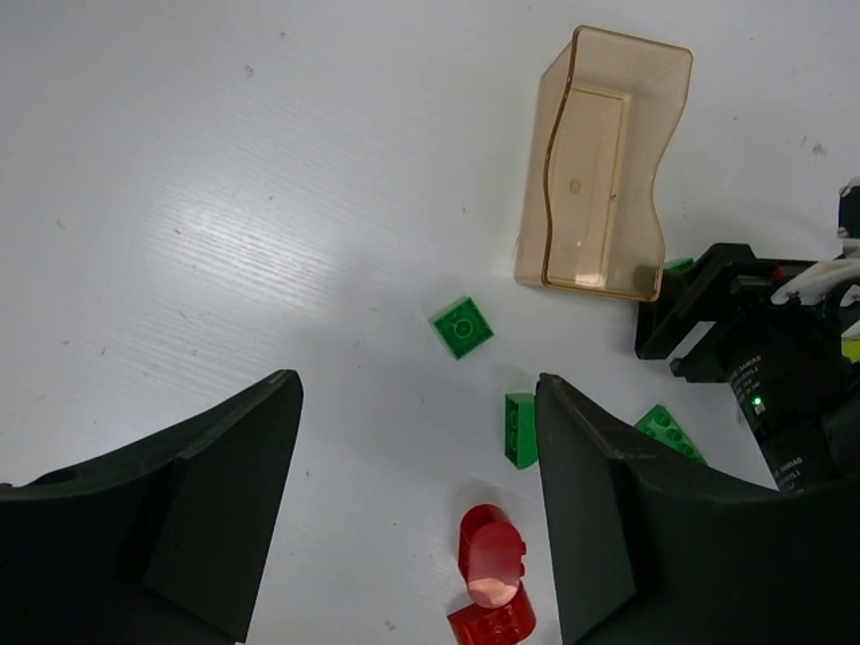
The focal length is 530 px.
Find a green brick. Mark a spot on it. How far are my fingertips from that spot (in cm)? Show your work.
Where the fingertips would meet: at (408, 386), depth ≈ 14.9 cm
Green brick: at (461, 325), depth ≈ 36.2 cm
Forward = object depth - fingertip depth = 36.2 - 14.9 = 21.3 cm
Right of the fingertips ≈ 2.8 cm
Down from the fingertips ≈ -1.8 cm
Distance = √(forward² + right² + down²) = √(21.3² + 2.8² + (-1.8)²) = 21.6 cm
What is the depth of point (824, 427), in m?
0.24
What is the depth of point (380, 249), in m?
0.37
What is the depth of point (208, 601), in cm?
9.4
